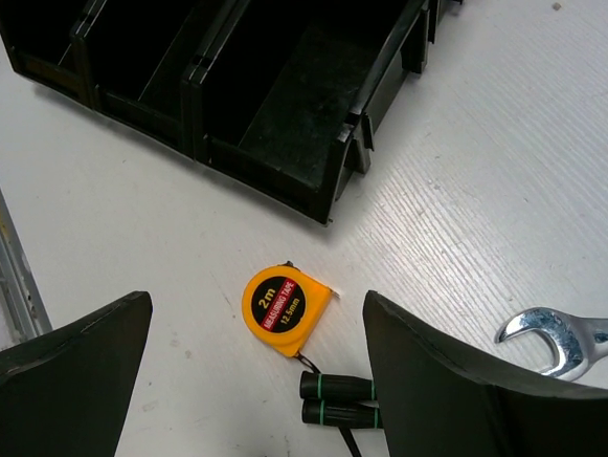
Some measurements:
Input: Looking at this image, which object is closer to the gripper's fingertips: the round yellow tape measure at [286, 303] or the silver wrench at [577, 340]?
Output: the round yellow tape measure
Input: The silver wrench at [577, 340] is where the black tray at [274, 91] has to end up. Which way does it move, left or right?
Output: right
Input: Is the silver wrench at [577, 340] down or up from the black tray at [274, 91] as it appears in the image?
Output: down
